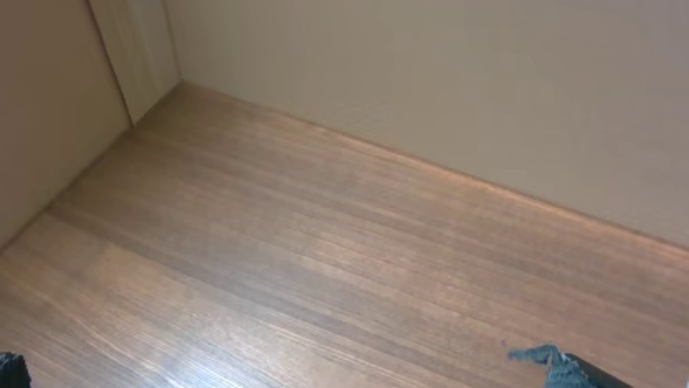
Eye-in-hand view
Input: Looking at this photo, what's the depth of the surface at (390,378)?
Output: approx. 501 millimetres
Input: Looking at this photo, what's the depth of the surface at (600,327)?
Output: approx. 538 millimetres
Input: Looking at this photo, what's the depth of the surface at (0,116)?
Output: approx. 543 millimetres
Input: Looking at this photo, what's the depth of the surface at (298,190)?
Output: approx. 652 millimetres
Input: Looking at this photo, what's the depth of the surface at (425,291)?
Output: approx. 561 millimetres
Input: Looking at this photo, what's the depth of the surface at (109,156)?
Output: approx. 693 millimetres
